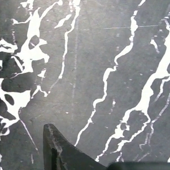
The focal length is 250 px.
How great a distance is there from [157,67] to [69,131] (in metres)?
0.081

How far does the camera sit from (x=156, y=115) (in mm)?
213

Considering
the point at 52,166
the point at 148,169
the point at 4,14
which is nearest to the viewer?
the point at 148,169

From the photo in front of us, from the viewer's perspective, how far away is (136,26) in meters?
0.179

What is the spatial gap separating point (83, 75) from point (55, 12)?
48 millimetres

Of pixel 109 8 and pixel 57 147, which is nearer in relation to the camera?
pixel 57 147

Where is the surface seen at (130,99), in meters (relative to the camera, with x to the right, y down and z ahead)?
(0.033, 0.012, 0.199)

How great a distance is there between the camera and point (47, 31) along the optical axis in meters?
0.158

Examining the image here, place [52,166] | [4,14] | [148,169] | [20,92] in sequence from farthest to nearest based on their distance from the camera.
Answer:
[20,92]
[4,14]
[52,166]
[148,169]

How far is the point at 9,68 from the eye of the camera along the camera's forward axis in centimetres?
15.8

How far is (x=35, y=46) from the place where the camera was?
0.159 metres

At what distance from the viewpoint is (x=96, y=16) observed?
16.6 centimetres

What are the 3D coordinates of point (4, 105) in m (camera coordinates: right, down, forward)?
(-0.057, 0.015, 0.165)

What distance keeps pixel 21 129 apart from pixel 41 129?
16 millimetres

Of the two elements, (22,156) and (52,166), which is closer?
(52,166)

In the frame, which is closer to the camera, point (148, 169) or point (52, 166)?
point (148, 169)

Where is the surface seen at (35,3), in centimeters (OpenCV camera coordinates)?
(-3.1, -5.0, 15.0)

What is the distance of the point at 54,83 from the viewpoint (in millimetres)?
172

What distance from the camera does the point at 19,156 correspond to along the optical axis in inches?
7.24

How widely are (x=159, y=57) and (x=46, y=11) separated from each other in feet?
0.295

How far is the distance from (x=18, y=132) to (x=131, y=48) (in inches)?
3.98

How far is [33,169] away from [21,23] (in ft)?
0.378

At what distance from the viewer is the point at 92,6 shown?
0.163 metres
